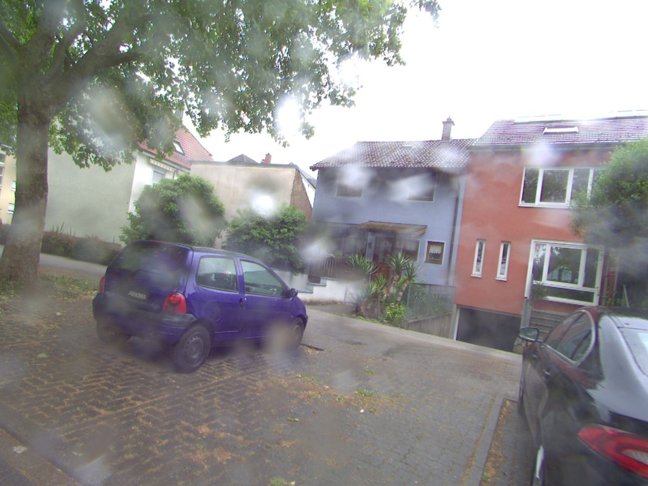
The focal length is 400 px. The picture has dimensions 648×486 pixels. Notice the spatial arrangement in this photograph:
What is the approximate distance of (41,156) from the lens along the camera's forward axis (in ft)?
25.3

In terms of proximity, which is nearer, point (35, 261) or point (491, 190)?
point (35, 261)

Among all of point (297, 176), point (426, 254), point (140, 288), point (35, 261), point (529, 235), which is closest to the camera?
point (140, 288)

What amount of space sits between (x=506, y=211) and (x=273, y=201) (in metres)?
9.93

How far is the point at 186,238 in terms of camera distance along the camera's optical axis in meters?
18.2

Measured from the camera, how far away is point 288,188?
2133 centimetres

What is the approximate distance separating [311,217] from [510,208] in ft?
28.4

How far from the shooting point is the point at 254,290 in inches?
213

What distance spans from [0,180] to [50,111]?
168 ft

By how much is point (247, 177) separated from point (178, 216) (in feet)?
19.2

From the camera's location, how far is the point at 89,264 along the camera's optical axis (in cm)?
1594

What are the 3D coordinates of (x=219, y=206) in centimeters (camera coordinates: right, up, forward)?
(-487, 163, 1847)

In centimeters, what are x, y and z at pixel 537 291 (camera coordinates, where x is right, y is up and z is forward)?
(738, -162, 1421)

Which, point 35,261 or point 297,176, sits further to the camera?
point 297,176

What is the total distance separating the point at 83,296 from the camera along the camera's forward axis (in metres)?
7.95

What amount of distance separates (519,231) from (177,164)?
22.5 meters

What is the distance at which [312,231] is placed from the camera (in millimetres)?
19204

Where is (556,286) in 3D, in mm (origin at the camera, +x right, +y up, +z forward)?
(8236, -1508, 14630)

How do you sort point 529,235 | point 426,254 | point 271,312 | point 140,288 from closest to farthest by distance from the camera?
point 140,288
point 271,312
point 529,235
point 426,254

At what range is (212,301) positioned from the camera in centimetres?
473

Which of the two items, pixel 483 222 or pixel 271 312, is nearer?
pixel 271 312

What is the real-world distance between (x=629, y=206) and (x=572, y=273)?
5930 mm

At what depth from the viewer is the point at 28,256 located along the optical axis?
7.69 meters
